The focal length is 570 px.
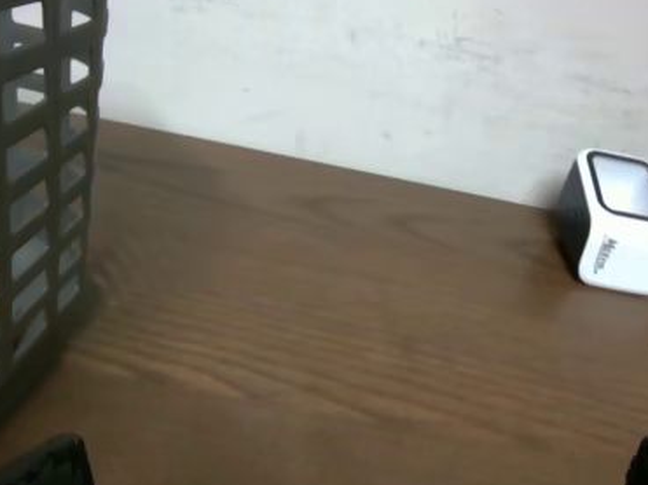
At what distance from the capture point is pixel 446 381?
0.353m

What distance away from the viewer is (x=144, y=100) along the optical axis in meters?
0.606

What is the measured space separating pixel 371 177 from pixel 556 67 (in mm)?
211

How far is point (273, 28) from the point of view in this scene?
0.558m

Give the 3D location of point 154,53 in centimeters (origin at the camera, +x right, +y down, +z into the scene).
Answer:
(-16.7, -18.8, 58.1)

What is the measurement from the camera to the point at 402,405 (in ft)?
1.081

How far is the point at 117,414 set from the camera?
0.965ft

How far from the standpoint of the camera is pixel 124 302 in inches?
14.53

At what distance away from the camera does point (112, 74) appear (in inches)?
23.46

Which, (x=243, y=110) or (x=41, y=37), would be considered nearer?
(x=41, y=37)

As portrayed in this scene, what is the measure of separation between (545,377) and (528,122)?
0.301 metres

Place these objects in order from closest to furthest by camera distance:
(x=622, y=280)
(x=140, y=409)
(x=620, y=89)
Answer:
(x=140, y=409)
(x=622, y=280)
(x=620, y=89)

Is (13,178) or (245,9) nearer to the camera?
(13,178)

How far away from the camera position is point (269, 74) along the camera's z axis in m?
0.579

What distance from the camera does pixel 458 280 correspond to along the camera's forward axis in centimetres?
45.8

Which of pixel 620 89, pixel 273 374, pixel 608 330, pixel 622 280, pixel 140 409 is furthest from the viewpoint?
pixel 620 89

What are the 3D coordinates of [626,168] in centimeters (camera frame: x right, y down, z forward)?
(28.4, -7.0, 51.8)

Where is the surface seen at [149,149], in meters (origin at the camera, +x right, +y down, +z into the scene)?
(-0.170, -0.091, 0.570)

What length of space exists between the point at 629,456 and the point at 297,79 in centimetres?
44.0

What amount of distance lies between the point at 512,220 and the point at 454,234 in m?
0.087

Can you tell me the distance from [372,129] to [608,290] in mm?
278

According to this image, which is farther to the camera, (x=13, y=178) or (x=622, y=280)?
(x=622, y=280)

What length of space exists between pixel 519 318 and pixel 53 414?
1.045ft
